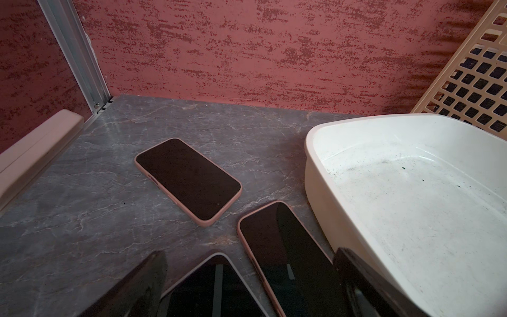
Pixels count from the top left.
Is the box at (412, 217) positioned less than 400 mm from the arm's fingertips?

Yes.

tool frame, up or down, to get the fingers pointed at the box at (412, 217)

Down.

